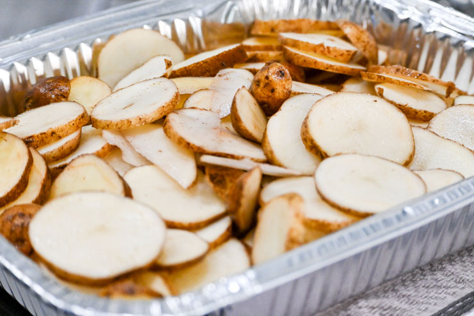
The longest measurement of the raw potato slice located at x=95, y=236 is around 6 centimetres.
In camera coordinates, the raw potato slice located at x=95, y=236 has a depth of 36 centimetres.
